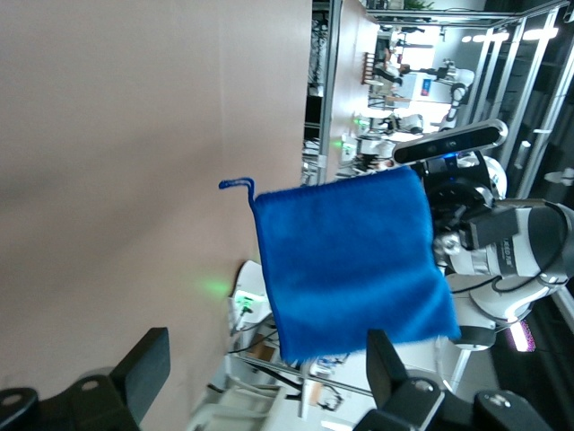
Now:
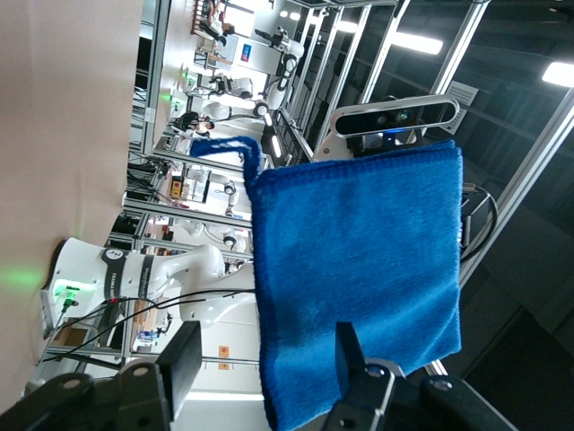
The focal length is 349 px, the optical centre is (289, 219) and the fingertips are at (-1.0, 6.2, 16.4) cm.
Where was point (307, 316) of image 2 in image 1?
[294, 282]
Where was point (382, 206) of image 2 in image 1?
[343, 213]
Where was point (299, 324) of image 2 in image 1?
[288, 287]
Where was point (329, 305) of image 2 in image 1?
[309, 276]
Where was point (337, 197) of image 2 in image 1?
[309, 207]
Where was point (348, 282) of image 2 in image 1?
[324, 262]
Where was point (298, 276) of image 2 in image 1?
[288, 256]
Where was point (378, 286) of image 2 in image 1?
[348, 267]
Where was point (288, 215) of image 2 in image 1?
[277, 219]
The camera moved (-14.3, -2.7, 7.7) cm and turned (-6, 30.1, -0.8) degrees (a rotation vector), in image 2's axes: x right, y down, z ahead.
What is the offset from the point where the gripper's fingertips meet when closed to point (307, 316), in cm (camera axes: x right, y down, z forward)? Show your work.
Match in image 1: (294, 282)
Lens distortion: small
With the camera's turn undone = (294, 282) rotated by (6, -30.1, 0.8) degrees = (94, 249)
Shift in x = 94 − 307 = -213 px
Pixels from centre = 94 − 289 = -195 px
Depth = (focal length × move right − pixels from centre × move ahead) / shift = (349 × (-14.3) − (-195) × 7.7) / (-213) = (-4990.7 − (-1501.5)) / (-213) = -3489.2 / (-213) = 16.4 cm
Right of the camera = (x − centre x) × depth / focal length = (307 − 289) × 16.4 / 349 = 0.8 cm
Down from the camera = (y − centre y) × depth / focal length = (316 − 219) × 16.4 / 349 = 4.6 cm
From the fingertips = (right, down, depth) − fingertips = (0.8, 4.6, 16.4) − (-1.0, 6.2, 16.4) = (1.8, -1.6, 0.0) cm
Would closing now pinch that exact spot? maybe
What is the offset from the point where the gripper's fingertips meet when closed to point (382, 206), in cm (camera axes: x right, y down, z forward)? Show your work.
Match in image 1: (343, 213)
Lens distortion: small
With the camera's turn undone = (343, 213) rotated by (6, -30.1, 0.8) degrees = (153, 173)
Shift in x = 153 − 382 = -229 px
Pixels from centre = 153 − 289 = -136 px
Depth = (focal length × move right − pixels from centre × move ahead) / shift = (349 × (-14.3) − (-136) × 7.7) / (-229) = (-4990.7 − (-1047.2)) / (-229) = -3943.5 / (-229) = 17.2 cm
Right of the camera = (x − centre x) × depth / focal length = (382 − 289) × 17.2 / 349 = 4.6 cm
Down from the camera = (y − centre y) × depth / focal length = (206 − 219) × 17.2 / 349 = -0.6 cm
From the fingertips = (right, down, depth) − fingertips = (4.6, -0.6, 17.2) − (-1.0, 6.2, 16.4) = (5.6, -6.8, 0.8) cm
Would closing now pinch that exact spot? no
